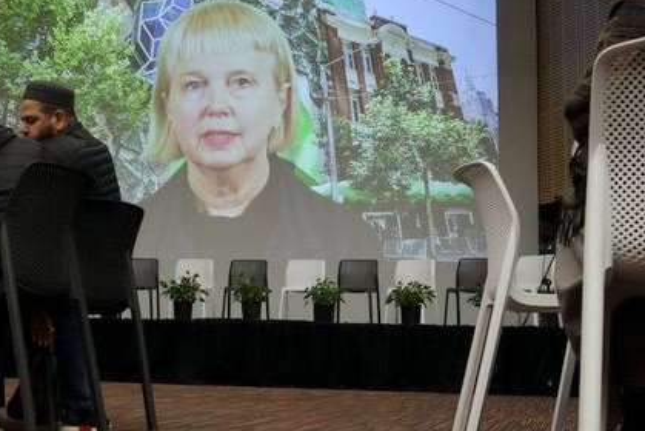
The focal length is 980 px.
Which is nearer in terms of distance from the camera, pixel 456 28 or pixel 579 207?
pixel 579 207

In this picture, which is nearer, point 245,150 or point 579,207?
point 579,207

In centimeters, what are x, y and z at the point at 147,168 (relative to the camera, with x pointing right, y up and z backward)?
(-168, 45, -930)

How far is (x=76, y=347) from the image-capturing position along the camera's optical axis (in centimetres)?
299

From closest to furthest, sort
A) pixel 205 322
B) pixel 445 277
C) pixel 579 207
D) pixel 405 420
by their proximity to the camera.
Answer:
pixel 579 207 < pixel 405 420 < pixel 205 322 < pixel 445 277

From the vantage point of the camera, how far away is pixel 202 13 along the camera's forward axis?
30.8 ft

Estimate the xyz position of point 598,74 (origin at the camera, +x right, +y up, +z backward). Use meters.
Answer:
(0.42, 0.22, -1.53)

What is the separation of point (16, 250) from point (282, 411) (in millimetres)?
1996

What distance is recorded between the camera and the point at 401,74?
9.06 meters

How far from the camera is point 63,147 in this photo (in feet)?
10.2

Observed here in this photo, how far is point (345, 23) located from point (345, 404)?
201 inches

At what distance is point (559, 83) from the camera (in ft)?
28.9

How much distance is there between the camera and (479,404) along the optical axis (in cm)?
217

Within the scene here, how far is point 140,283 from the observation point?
27.0ft

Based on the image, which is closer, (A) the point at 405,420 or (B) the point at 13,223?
(B) the point at 13,223

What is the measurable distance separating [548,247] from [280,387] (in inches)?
97.4

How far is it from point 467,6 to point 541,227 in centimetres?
215

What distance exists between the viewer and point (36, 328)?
2825mm

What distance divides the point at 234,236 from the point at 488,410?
4826mm

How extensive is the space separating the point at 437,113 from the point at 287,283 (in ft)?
6.91

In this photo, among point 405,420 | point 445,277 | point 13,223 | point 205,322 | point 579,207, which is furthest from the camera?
point 445,277

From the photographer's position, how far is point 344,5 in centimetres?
922

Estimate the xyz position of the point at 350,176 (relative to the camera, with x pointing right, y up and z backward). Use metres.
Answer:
(0.25, 0.36, -9.04)
